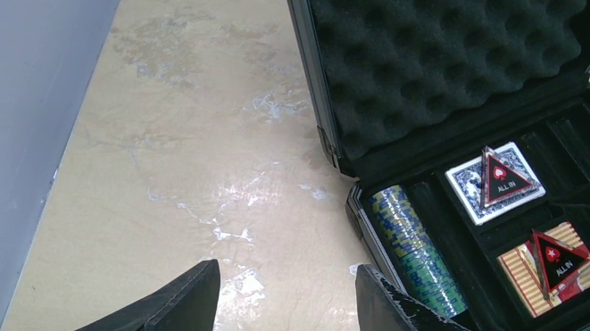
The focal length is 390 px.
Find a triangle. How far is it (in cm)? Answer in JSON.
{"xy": [505, 182], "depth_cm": 40.3}
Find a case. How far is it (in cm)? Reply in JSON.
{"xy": [447, 72], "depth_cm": 37.8}
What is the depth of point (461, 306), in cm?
35.0
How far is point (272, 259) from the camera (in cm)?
40.2
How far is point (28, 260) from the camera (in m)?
0.392
